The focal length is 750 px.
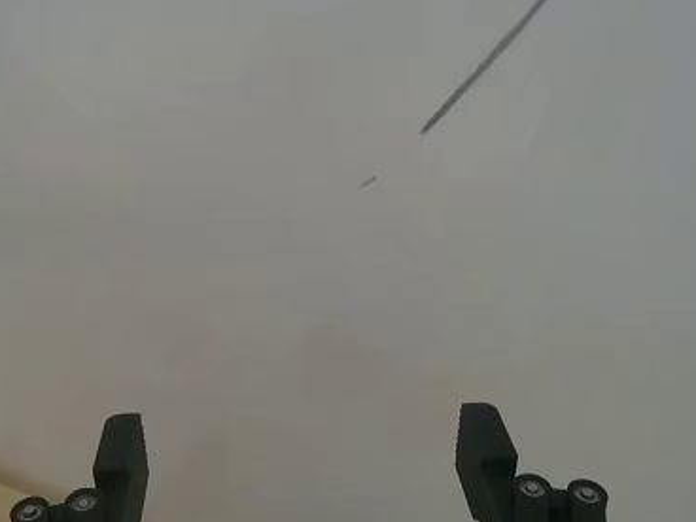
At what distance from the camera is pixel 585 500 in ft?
0.50

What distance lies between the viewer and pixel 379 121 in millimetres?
232

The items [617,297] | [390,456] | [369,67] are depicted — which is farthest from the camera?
[390,456]

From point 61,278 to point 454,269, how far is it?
0.14 meters

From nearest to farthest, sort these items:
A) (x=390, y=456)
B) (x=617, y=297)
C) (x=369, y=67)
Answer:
1. (x=369, y=67)
2. (x=617, y=297)
3. (x=390, y=456)

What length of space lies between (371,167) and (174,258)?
0.248 feet

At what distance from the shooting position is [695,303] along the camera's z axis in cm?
24.9

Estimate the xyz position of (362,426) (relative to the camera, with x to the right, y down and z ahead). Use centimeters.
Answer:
(0.5, 6.1, 27.8)

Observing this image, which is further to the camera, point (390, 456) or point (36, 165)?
point (390, 456)

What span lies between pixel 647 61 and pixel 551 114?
0.03 metres

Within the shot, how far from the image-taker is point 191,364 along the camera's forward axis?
0.891ft

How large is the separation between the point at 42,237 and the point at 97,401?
6.9 centimetres

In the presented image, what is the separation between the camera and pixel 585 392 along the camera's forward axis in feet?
0.87

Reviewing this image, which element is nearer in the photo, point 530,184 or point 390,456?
point 530,184

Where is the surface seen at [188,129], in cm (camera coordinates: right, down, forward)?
(-5.2, -4.2, 23.6)

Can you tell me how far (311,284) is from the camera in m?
0.26

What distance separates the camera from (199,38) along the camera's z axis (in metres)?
0.22

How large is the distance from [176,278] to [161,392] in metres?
0.05

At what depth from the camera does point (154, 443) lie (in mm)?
286

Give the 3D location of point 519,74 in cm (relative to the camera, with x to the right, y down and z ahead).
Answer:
(4.9, -5.4, 22.4)

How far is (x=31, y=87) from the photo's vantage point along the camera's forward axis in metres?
0.23

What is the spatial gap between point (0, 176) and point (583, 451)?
8.91 inches

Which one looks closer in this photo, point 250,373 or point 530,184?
point 530,184
